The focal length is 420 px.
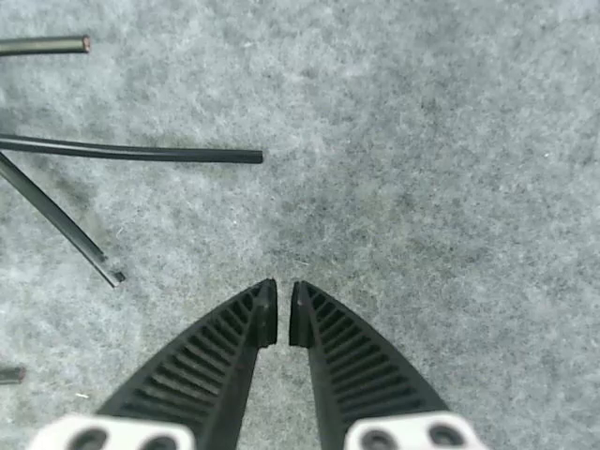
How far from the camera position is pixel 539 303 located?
0.486ft

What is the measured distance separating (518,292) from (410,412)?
0.289ft

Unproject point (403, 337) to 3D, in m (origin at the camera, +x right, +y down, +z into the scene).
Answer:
(0.038, 0.040, 0.149)

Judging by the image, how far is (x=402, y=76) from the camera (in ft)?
0.49

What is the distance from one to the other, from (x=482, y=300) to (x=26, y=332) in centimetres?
15.9

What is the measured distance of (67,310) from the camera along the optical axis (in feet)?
0.49

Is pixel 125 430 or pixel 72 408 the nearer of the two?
pixel 125 430

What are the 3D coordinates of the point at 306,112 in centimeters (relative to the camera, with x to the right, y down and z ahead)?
(0.4, -3.8, 14.9)

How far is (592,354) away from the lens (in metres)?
0.15

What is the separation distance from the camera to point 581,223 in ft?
0.49

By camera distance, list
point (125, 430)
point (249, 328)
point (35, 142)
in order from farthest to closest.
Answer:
point (35, 142), point (249, 328), point (125, 430)

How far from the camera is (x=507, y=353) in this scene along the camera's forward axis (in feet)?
0.49

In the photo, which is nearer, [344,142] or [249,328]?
[249,328]

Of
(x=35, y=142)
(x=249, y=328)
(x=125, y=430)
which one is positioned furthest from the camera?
(x=35, y=142)

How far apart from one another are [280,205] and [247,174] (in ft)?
0.05

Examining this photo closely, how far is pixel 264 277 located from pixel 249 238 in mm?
14

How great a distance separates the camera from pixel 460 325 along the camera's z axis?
14.8 cm

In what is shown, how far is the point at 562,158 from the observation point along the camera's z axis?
0.488 ft

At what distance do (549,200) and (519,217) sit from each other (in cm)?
1.2

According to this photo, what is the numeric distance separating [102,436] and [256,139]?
0.10 m

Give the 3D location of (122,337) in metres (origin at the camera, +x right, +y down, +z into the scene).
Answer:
(-0.060, 0.040, 0.148)

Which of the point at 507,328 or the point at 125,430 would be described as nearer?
the point at 125,430

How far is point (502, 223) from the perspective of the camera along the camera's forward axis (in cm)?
14.9
